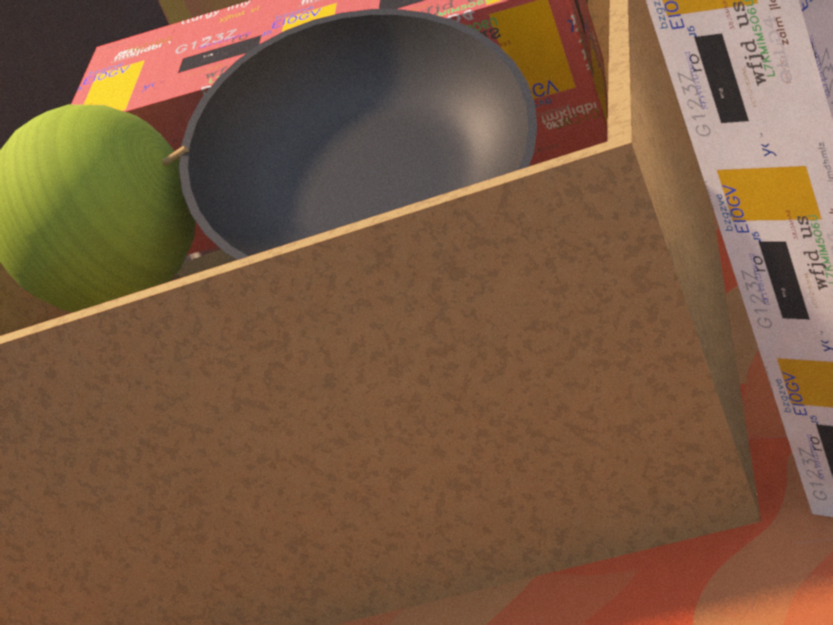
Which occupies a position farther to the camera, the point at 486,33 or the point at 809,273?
the point at 486,33

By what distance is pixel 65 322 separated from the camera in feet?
1.367

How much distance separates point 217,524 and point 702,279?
170mm

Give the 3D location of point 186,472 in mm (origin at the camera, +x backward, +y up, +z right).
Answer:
(-434, -47, -68)

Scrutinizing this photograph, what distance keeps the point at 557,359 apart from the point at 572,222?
4.1 centimetres

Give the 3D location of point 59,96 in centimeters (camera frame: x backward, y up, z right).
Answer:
(-112.5, 16.5, -27.4)

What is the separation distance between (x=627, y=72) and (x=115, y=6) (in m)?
0.822

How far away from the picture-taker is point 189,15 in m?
4.720

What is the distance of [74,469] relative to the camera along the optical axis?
438 mm

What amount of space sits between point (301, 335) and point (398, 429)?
0.129 feet

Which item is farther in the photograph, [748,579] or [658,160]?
[658,160]

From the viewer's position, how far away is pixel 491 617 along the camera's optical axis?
425mm

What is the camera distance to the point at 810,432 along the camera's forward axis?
0.394 meters

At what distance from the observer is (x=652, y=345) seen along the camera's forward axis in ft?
1.303

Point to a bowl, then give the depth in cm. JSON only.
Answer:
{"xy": [350, 126], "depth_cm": 53.0}

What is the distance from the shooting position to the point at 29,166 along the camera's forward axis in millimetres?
490

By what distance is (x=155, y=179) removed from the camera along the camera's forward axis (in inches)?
19.74
